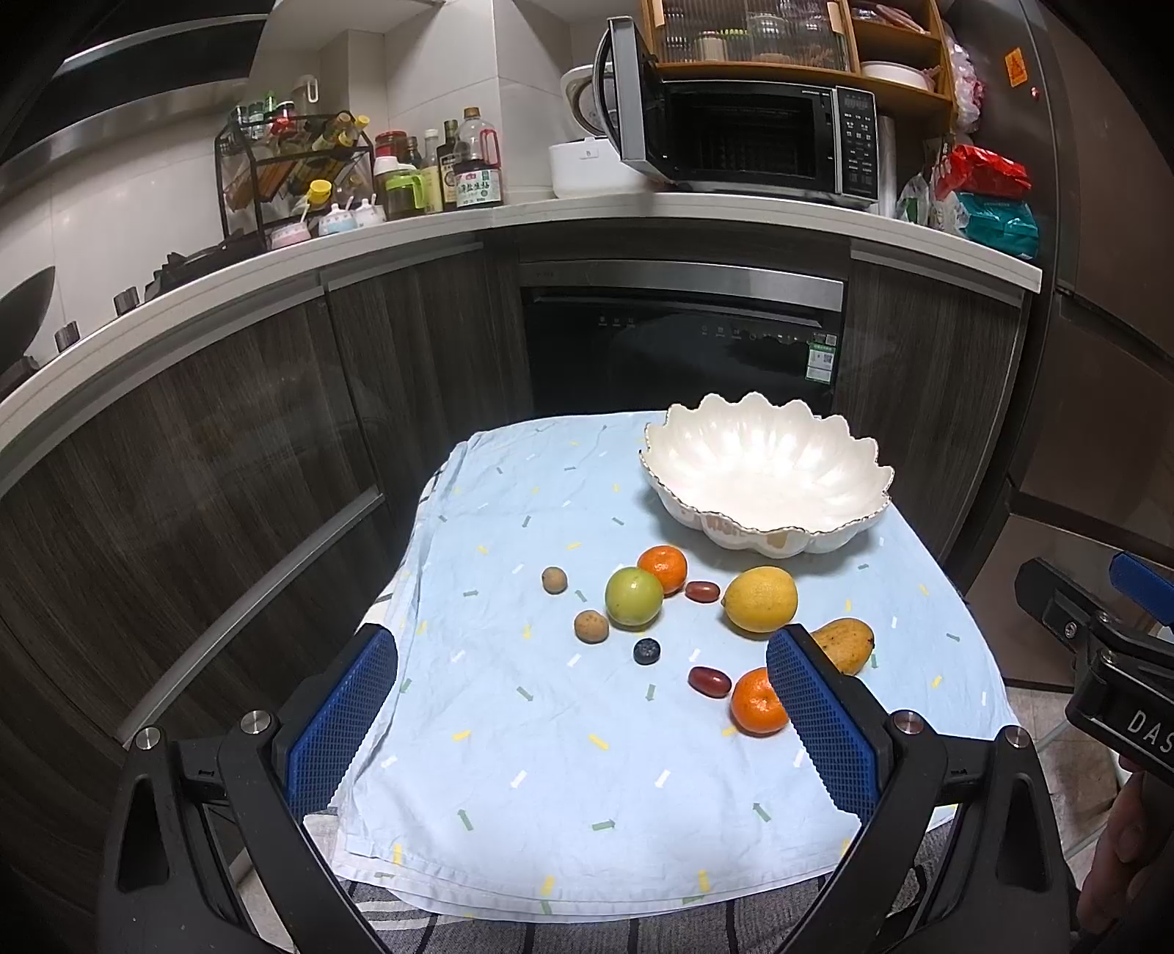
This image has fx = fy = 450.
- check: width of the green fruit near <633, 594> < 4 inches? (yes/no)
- Yes
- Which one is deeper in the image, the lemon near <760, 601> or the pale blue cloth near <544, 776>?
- The lemon
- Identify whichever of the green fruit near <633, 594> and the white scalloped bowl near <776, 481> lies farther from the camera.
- The white scalloped bowl
